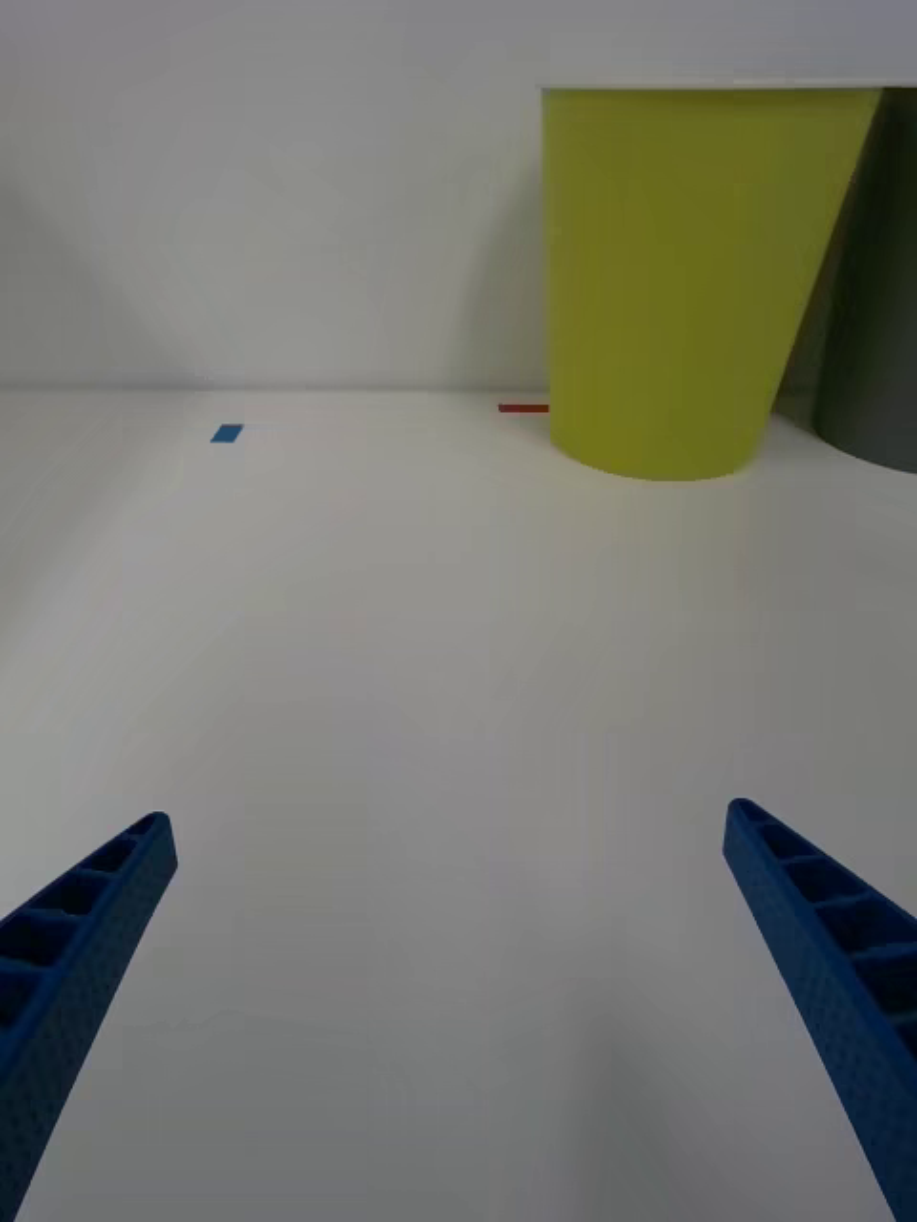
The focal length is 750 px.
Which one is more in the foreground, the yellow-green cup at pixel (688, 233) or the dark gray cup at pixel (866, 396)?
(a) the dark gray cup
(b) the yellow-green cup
b
